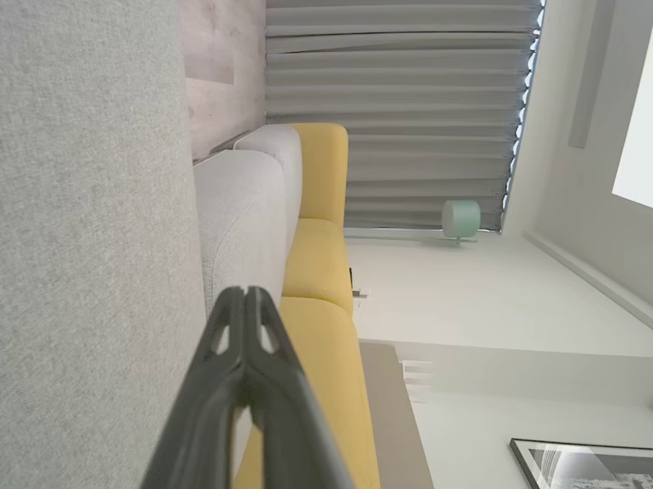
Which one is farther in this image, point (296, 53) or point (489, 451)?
point (296, 53)

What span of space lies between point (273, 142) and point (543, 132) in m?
2.577

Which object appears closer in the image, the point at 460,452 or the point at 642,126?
the point at 460,452

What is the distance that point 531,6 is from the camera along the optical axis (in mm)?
3392

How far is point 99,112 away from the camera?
0.185m

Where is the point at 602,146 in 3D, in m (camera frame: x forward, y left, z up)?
(3.140, -1.787, 0.643)

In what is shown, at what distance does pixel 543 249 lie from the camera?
354.5 centimetres

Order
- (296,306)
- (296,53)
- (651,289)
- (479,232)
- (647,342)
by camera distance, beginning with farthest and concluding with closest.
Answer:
(479,232)
(296,53)
(651,289)
(647,342)
(296,306)

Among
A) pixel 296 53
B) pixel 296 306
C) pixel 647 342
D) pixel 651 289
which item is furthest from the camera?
pixel 296 53

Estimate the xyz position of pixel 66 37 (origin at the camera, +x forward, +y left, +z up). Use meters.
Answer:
(0.158, 0.107, 0.087)

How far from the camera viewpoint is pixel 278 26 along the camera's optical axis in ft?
10.882

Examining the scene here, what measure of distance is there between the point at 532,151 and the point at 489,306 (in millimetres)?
1742

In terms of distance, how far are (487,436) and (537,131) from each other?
2.584 metres

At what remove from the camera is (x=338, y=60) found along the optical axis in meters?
3.428

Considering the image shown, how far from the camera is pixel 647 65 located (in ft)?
8.787

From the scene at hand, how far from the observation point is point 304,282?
6.236 feet

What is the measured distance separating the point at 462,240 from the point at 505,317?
4.414 feet

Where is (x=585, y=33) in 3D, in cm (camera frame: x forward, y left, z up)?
(338.5, -182.0, 150.2)

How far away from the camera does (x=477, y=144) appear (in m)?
3.698

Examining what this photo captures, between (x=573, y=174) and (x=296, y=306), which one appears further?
(x=573, y=174)

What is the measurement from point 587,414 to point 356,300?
1.186 m

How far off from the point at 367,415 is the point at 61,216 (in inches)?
46.88

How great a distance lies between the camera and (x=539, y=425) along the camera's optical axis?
6.606ft
